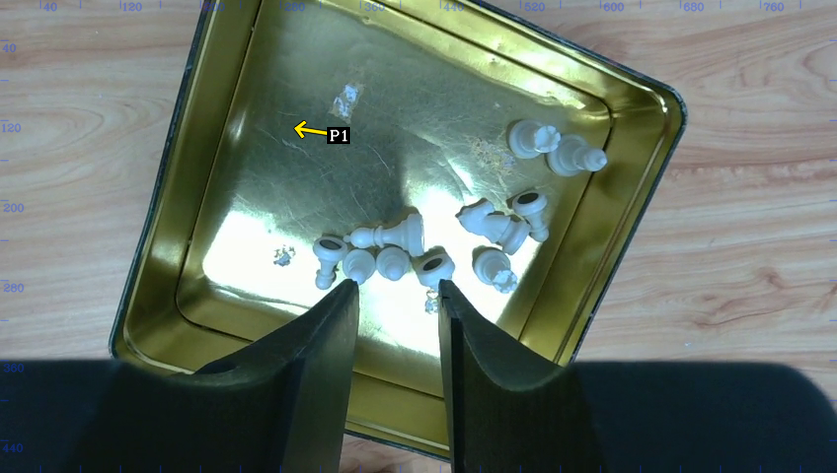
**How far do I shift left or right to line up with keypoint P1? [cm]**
left by 4.7 cm

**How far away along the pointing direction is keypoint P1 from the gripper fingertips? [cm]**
7.8 cm

